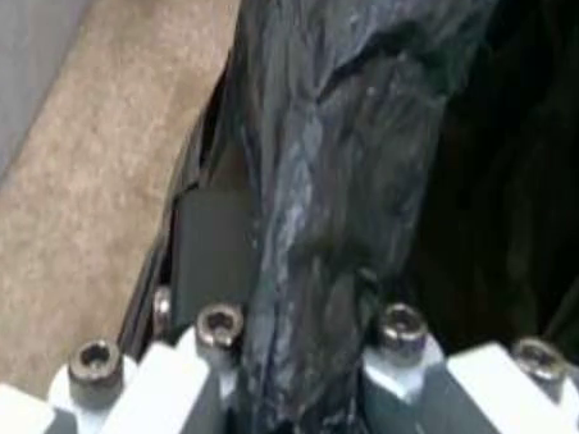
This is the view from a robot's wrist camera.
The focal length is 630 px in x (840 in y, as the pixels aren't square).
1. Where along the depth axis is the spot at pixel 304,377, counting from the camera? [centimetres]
9 centimetres from the camera.
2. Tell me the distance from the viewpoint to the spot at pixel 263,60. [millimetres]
The camera is 109 millimetres from the spot at pixel 263,60.
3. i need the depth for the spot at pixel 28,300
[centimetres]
50 centimetres.
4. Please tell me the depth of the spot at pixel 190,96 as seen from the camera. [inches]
Close to 26 inches.
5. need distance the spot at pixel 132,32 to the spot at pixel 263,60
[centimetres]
Roughly 63 centimetres.
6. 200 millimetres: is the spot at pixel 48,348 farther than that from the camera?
Yes.
